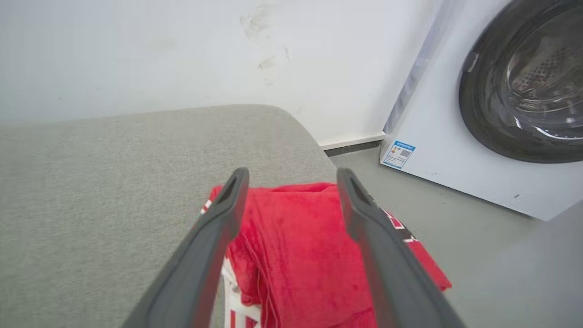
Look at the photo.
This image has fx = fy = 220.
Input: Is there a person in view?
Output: No, nobody is visible.
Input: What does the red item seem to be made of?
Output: Fabric
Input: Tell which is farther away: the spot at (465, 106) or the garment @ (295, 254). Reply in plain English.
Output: The spot at (465, 106) sits farther back.
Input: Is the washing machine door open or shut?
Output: The washing machine door is shut.
